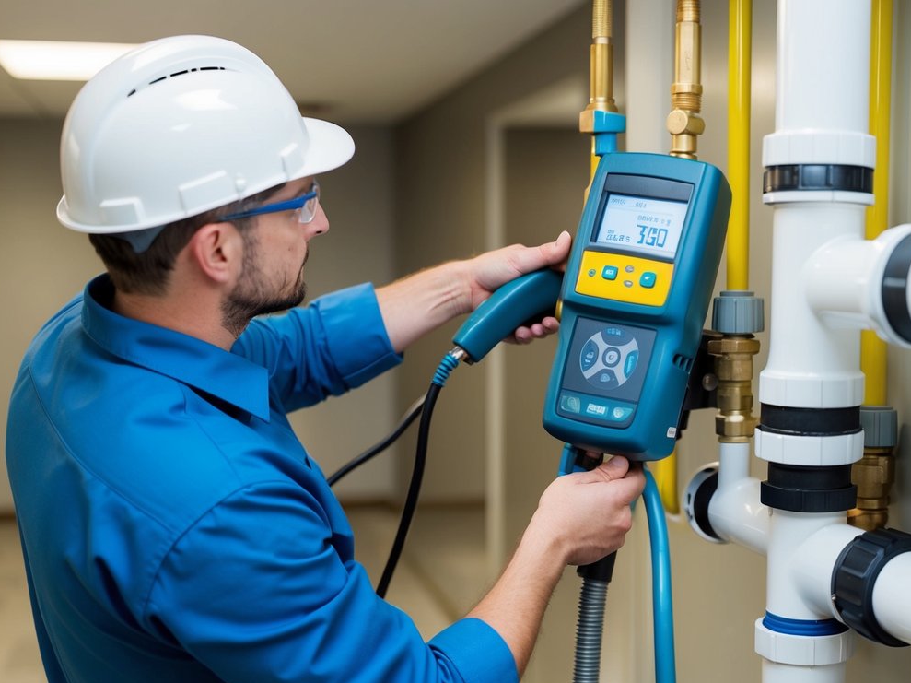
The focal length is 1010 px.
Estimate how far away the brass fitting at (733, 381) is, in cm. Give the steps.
Edge pixels: (735, 335), (729, 443)
True span ≈ 9.7 cm
Span in the image = √((735 − 729)² + (443 − 335)²) = 108 px
Depth = focal length × true span / span in the image = 1010 × 9.7 / 108 = 90.7 cm
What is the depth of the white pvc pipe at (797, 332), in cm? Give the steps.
Edge pixels: (814, 201), (810, 408)
True span ≈ 14.7 cm
Span in the image = √((814 − 810)² + (408 − 201)²) = 207 px
Depth = focal length × true span / span in the image = 1010 × 14.7 / 207 = 71.7 cm
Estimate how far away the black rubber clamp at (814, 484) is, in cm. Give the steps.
Edge pixels: (761, 487), (856, 490)
True span ≈ 7.0 cm
Span in the image = √((856 − 761)² + (490 − 487)²) = 95 px
Depth = focal length × true span / span in the image = 1010 × 7.0 / 95 = 74.4 cm
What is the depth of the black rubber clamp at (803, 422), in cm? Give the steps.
Edge pixels: (759, 420), (860, 422)
True span ≈ 7.2 cm
Span in the image = √((860 − 759)² + (422 − 420)²) = 101 px
Depth = focal length × true span / span in the image = 1010 × 7.2 / 101 = 72.0 cm
